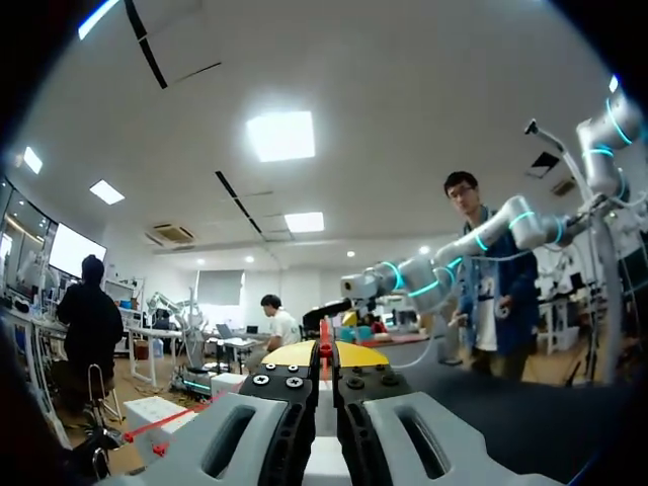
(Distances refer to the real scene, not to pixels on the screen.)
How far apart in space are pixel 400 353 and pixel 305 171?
2144 mm

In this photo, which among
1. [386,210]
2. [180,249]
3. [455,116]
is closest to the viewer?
[455,116]

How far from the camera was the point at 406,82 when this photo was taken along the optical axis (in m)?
1.27

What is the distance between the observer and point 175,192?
7.692 ft

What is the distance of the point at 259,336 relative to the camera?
4671mm

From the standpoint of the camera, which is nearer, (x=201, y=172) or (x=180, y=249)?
(x=201, y=172)

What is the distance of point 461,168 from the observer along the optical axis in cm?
226.1

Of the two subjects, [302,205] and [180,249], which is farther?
[180,249]

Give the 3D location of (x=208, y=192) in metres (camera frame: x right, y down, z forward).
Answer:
(-1.629, -0.770, 2.496)

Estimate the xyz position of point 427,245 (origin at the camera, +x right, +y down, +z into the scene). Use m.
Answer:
(2.256, -0.100, 4.537)

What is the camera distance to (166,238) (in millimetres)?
3564

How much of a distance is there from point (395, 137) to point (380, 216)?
169.0 cm

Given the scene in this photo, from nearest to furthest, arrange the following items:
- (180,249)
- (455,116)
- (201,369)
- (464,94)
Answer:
(464,94) < (455,116) < (201,369) < (180,249)

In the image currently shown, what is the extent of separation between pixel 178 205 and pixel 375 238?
11.632ft

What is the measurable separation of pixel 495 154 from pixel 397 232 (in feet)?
8.27

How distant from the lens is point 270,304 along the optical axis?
96.59 inches

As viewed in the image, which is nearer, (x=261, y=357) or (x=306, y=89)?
(x=306, y=89)

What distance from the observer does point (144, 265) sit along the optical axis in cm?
363.3

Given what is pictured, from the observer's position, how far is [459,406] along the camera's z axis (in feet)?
0.98

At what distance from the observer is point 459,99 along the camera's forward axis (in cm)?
132.2

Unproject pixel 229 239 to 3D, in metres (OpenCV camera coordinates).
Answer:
(-1.985, -0.209, 3.959)

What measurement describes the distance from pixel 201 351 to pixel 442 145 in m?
3.95

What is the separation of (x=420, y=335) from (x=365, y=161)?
75.22 inches
